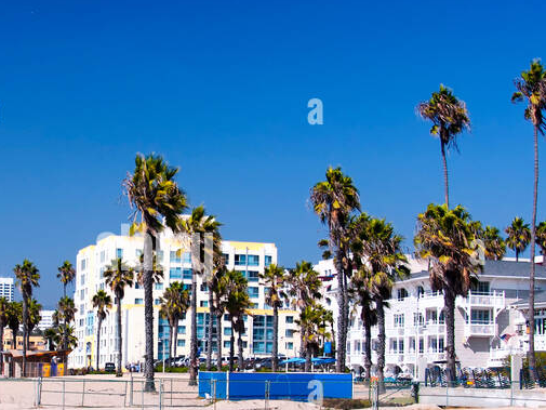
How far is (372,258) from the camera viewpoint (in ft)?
237

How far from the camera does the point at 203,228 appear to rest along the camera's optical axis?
262 feet

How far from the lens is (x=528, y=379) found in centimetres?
7205

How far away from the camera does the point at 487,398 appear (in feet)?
172

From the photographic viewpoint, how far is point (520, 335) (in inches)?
2730

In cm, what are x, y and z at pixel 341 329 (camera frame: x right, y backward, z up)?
(482, -6975, -893)

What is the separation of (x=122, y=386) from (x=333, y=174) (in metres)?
24.0

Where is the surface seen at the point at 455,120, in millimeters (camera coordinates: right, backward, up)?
(13467, -75604, 6153)

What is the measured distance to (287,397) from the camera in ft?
173

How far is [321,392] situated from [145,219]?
20201 millimetres

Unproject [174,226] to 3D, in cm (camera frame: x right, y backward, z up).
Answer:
(-675, -6605, -147)

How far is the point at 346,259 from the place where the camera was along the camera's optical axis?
72.3 metres

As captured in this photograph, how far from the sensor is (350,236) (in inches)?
2826

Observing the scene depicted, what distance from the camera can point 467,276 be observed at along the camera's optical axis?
6326 cm
